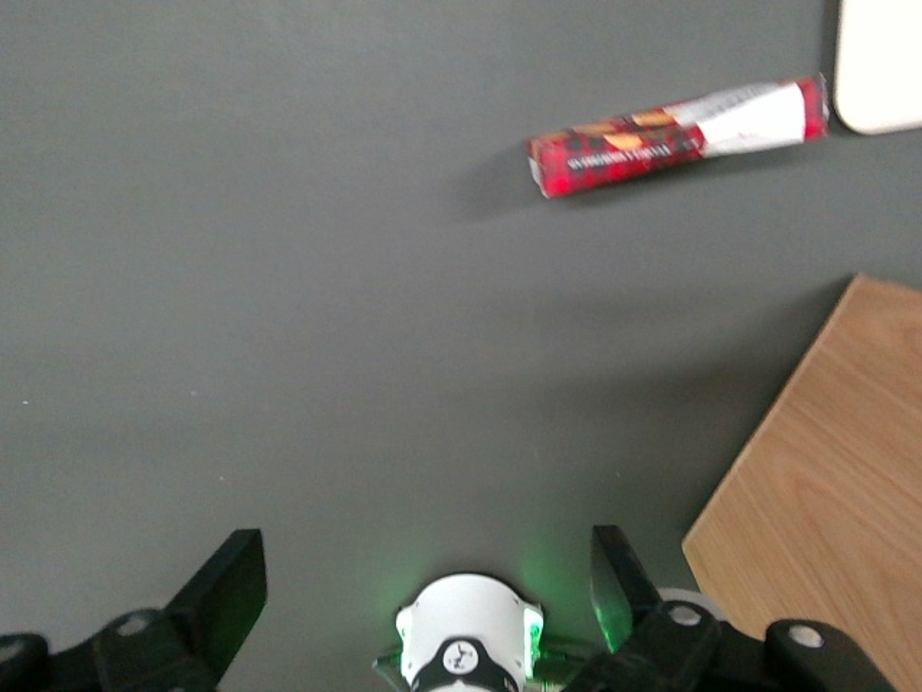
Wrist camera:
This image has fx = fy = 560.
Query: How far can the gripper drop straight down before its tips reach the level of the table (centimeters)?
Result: 41.9
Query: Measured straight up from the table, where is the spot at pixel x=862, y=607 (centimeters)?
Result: 22.6
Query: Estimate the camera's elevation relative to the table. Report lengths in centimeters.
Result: 55.2
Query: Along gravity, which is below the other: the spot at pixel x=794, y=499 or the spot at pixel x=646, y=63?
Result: spot at pixel x=646, y=63
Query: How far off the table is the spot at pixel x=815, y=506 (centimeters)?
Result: 13.7
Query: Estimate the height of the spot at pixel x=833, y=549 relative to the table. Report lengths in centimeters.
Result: 17.8
